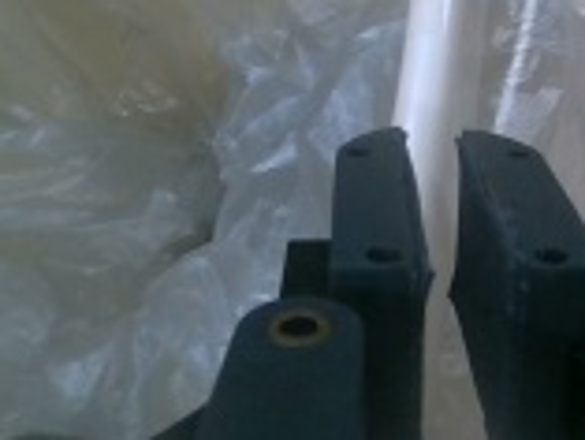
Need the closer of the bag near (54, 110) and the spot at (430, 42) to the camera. the spot at (430, 42)
